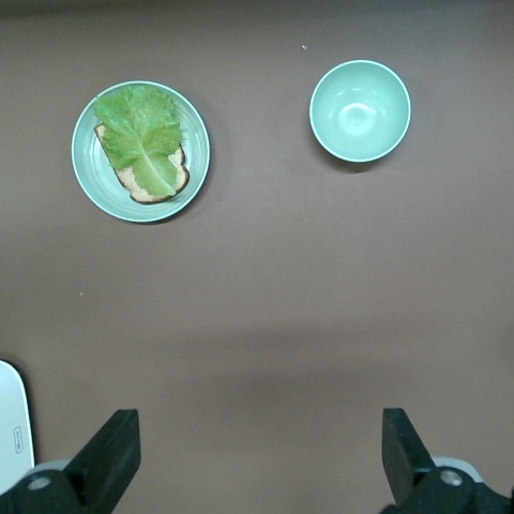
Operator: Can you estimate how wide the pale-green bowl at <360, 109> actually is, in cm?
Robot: 13.5
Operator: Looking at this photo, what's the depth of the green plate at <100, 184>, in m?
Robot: 0.606
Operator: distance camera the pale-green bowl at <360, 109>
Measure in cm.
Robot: 59.3
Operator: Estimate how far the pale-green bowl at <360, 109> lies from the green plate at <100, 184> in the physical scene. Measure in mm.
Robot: 394
